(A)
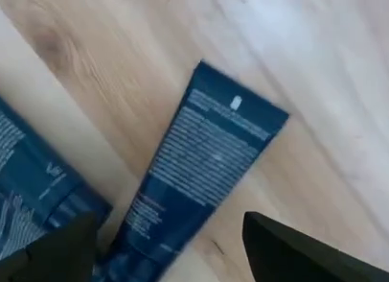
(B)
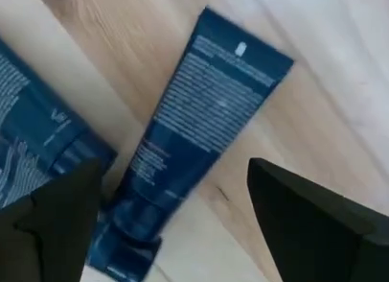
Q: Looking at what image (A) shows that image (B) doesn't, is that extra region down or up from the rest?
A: up
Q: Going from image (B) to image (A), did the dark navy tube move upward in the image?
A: no
